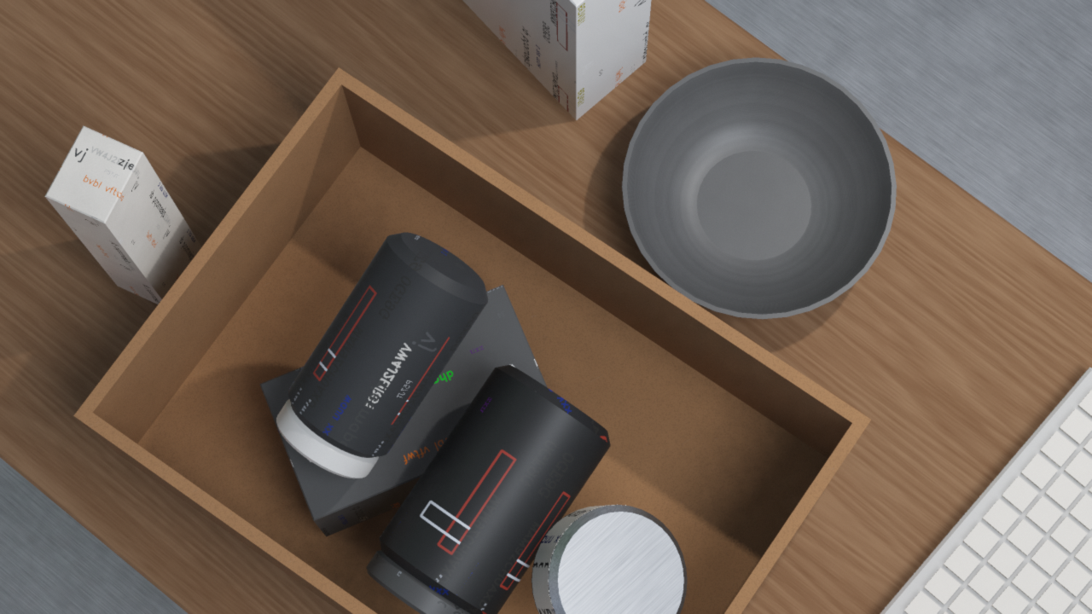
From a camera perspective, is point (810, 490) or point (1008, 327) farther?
point (1008, 327)

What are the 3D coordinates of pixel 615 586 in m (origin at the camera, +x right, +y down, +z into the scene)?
(0.039, 0.157, 1.202)

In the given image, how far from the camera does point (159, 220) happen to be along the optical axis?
1.278 meters

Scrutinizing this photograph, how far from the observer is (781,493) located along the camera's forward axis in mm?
1338

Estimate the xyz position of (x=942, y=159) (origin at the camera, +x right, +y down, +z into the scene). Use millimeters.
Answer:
(426, -159, 2297)

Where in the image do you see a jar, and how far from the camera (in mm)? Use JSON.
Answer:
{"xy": [381, 355], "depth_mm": 1202}

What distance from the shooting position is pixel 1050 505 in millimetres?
1320

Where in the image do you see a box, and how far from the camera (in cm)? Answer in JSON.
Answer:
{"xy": [123, 215], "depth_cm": 121.0}

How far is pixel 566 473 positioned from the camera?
121.2 centimetres

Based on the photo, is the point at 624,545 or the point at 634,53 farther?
the point at 634,53

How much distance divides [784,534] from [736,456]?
13.5cm

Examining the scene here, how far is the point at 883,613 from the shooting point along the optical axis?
1309 millimetres

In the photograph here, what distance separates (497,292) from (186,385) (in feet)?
0.708

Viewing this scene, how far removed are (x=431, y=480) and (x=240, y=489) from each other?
180mm

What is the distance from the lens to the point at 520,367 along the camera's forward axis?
129.1 cm

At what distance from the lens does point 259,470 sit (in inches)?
53.01

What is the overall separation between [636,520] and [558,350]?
7.22 inches

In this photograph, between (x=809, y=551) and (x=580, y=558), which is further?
(x=809, y=551)

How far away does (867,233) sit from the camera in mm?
1352
